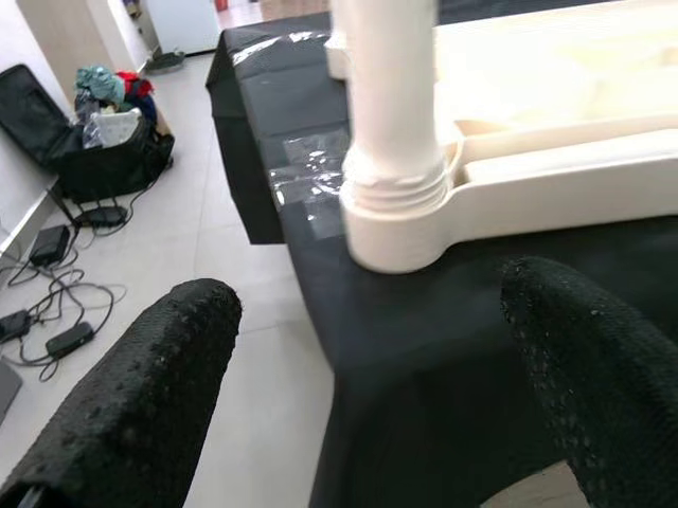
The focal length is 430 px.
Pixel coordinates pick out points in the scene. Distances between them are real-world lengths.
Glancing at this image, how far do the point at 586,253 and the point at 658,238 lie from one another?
3.6cm

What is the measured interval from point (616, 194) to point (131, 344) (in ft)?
0.739

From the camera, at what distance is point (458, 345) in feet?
0.566

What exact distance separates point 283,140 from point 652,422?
1.098ft

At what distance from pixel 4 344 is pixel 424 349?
149.0cm

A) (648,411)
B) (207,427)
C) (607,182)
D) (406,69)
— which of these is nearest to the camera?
(648,411)

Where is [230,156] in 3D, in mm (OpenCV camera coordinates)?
(-250, -215, 946)

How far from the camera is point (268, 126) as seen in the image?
0.390 metres

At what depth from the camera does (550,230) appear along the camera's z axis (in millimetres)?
220

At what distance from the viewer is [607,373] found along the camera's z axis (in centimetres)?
6.6

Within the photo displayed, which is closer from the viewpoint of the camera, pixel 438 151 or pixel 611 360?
pixel 611 360

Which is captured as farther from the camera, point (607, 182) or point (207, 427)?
point (607, 182)

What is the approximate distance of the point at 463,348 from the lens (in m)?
0.172

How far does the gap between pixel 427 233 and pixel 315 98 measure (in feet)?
0.903

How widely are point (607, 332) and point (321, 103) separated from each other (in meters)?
0.386

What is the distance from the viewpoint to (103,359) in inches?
2.72

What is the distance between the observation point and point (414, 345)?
17.4 cm

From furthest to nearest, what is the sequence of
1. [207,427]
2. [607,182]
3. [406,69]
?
[607,182], [406,69], [207,427]

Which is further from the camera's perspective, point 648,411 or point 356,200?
point 356,200

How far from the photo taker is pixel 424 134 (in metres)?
0.184

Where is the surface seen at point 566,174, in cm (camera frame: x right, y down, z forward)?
(10.5, -3.8, 20.4)

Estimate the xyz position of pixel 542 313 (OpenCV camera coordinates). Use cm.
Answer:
(3.8, 1.1, 8.2)

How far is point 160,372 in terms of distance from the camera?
0.065 metres
